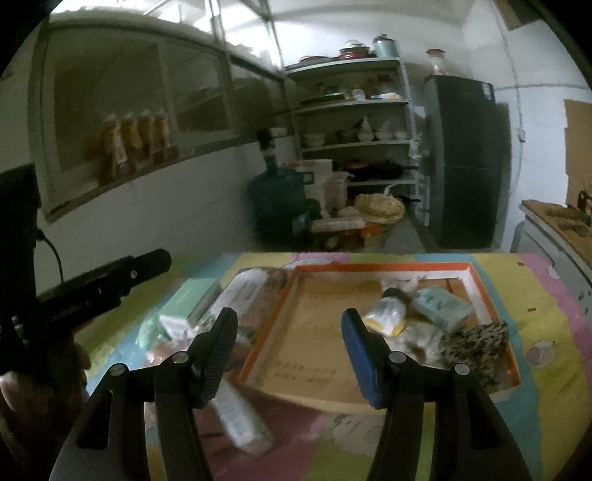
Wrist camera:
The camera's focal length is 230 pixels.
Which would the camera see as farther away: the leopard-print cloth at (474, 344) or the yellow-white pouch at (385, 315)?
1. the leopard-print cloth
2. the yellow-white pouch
2.
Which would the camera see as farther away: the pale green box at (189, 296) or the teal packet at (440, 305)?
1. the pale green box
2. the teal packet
1.
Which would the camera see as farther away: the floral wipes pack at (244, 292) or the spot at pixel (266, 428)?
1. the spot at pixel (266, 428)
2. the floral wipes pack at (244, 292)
2.
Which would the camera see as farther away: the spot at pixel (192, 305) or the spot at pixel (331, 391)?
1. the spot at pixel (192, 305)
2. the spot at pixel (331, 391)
1.
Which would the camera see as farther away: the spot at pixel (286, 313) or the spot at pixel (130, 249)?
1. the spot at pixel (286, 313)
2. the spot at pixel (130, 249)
2.
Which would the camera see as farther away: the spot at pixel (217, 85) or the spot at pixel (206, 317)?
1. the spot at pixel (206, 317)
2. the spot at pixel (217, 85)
2.
